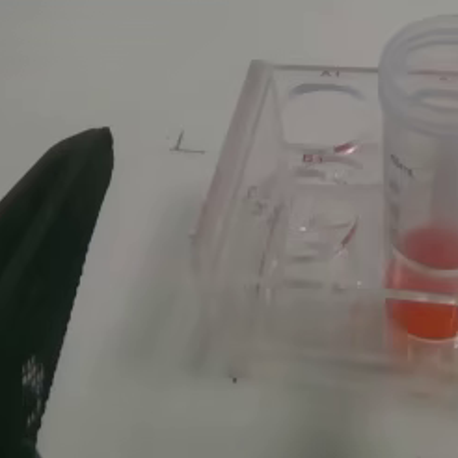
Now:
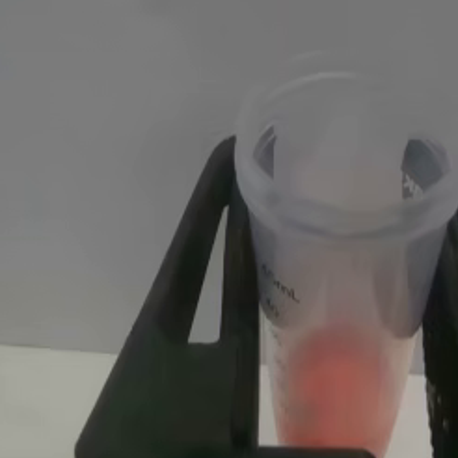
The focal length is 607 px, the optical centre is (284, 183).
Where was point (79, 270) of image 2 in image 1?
out of view
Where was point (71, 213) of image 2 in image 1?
out of view
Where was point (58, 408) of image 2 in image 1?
[394, 21]
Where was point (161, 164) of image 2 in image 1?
out of view
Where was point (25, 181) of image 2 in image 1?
out of view
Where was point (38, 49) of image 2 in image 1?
out of view
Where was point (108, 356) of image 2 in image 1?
out of view
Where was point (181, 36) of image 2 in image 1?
out of view
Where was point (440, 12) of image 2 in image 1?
out of view
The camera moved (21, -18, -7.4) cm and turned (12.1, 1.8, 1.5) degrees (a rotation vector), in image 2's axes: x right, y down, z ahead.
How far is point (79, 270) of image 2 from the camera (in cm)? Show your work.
Same point in image 1: out of view, so can't triangulate
Depth by eye ≈ 40.3 cm
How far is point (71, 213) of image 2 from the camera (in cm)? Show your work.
Same point in image 1: out of view, so can't triangulate
Depth by eye ≈ 36.9 cm
